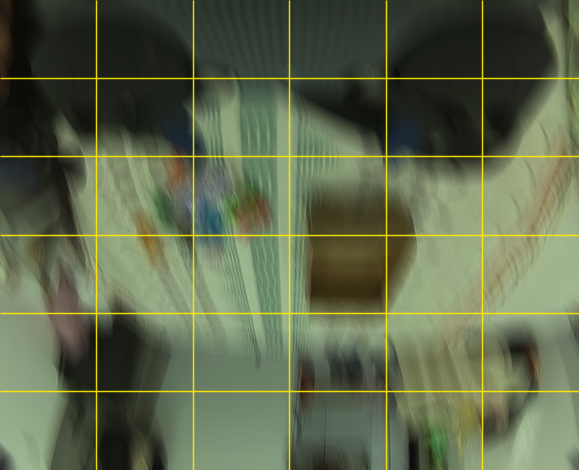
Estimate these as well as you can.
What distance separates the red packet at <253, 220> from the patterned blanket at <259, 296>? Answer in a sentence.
The real-world distance between the red packet at <253, 220> and the patterned blanket at <259, 296> is approximately 0.256 m.
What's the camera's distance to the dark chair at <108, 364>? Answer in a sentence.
The range from the camera to the dark chair at <108, 364> is 0.681 m.
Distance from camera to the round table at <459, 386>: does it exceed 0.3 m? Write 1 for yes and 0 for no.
1
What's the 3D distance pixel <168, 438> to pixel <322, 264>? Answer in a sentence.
Taking depth into account, pixel <168, 438> and pixel <322, 264> are 1.622 m apart.
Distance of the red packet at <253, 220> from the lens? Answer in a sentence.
Along the camera's viewing axis, the red packet at <253, 220> is 0.452 m out.
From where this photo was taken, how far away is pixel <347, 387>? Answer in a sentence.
From the lens, pixel <347, 387> is about 2.373 m away.
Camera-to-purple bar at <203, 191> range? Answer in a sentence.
In camera coordinates, the purple bar at <203, 191> has a depth of 0.403 m.
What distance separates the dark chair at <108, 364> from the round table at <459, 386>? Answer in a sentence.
The dark chair at <108, 364> and the round table at <459, 386> sit about 1.250 m from each other.
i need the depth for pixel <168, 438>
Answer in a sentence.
From the viewpoint of this photo, pixel <168, 438> is 1.156 m away.
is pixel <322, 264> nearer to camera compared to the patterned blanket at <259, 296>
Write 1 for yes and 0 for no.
1
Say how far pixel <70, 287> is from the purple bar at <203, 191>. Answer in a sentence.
As the crow flies, pixel <70, 287> to the purple bar at <203, 191> is 0.707 m.
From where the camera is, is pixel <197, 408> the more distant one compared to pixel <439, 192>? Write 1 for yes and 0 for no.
1
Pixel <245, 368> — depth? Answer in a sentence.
Pixel <245, 368> appears at a camera distance of 1.606 m.
